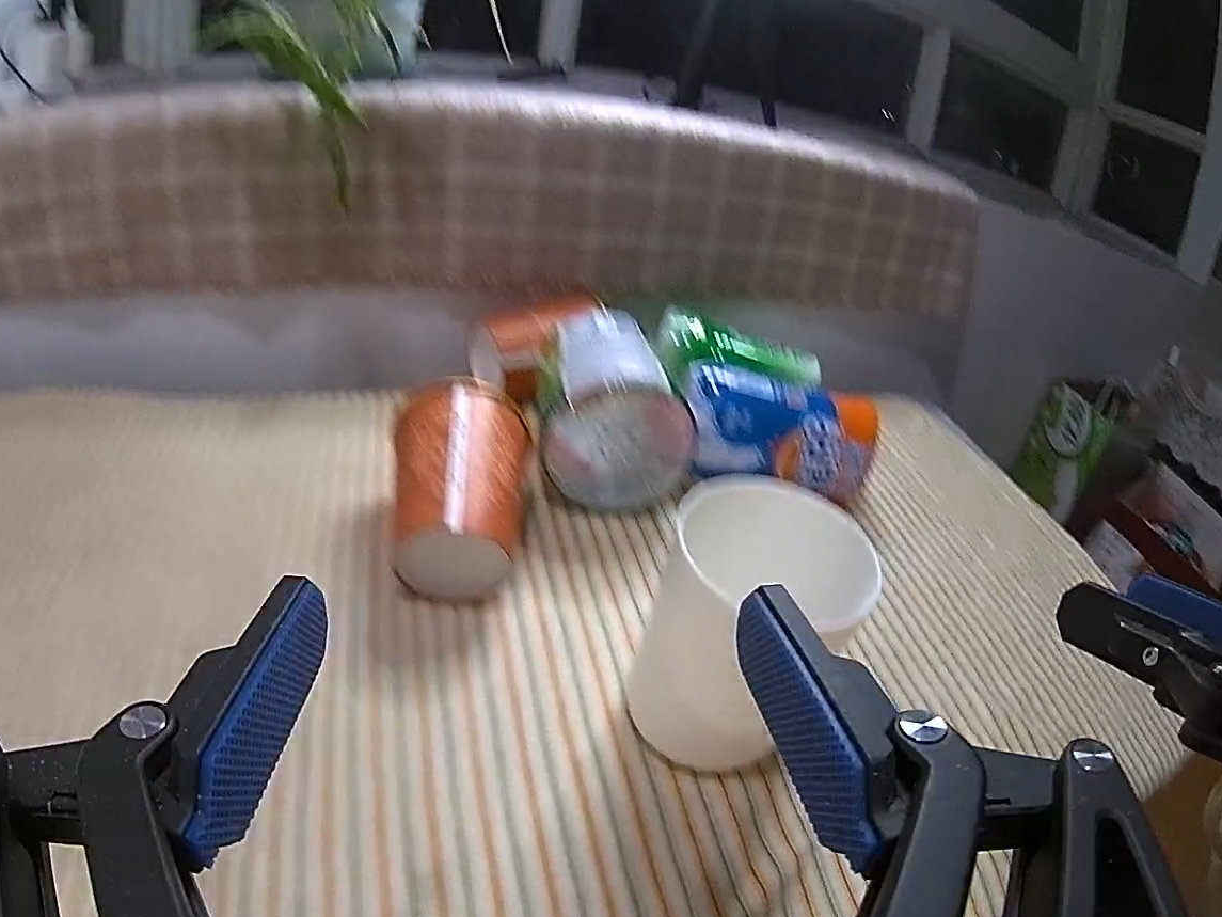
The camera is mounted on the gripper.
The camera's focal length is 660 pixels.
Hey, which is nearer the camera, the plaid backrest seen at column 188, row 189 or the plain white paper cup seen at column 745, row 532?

plain white paper cup

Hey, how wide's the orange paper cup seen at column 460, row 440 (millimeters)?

56

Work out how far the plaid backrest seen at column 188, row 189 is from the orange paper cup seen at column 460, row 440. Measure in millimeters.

261

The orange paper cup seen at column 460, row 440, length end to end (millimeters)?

103

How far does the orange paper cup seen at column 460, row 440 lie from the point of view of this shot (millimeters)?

285

